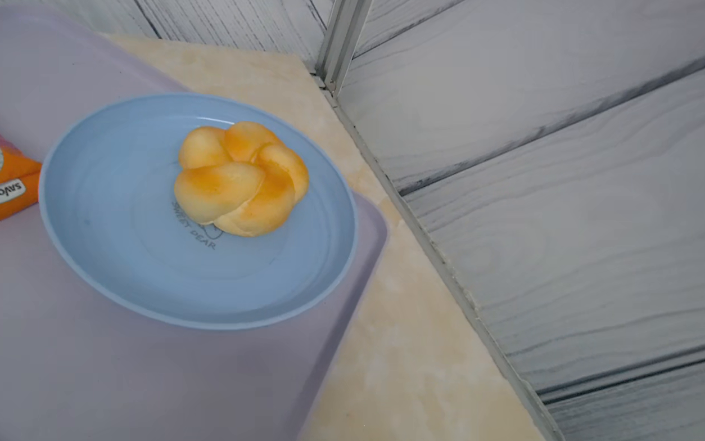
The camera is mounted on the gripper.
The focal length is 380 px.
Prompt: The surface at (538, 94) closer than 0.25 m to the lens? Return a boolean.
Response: false

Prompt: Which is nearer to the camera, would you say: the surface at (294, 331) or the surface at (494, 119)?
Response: the surface at (294, 331)

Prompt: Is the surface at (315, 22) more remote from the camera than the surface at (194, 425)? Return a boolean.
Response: true

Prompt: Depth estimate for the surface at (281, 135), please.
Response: 0.287 m

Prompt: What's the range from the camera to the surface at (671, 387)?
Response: 0.272 m

